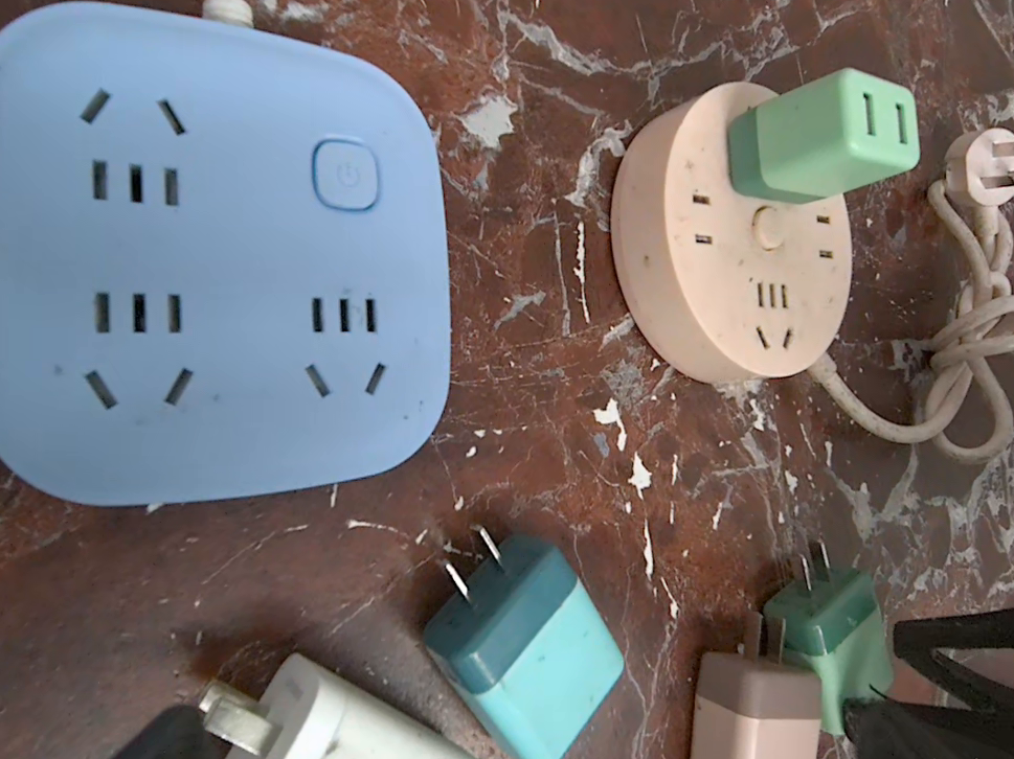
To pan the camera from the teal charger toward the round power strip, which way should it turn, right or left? right
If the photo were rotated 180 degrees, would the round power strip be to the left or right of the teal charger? left
